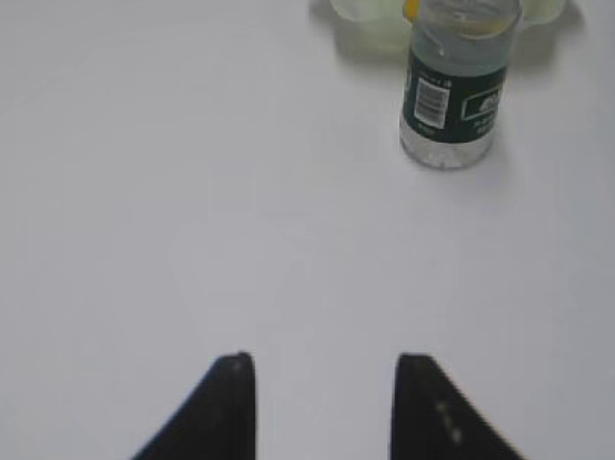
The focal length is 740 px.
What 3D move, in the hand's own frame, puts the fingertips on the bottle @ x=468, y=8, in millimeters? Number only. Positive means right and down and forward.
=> 81, -33, 306
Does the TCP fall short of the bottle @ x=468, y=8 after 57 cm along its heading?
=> no
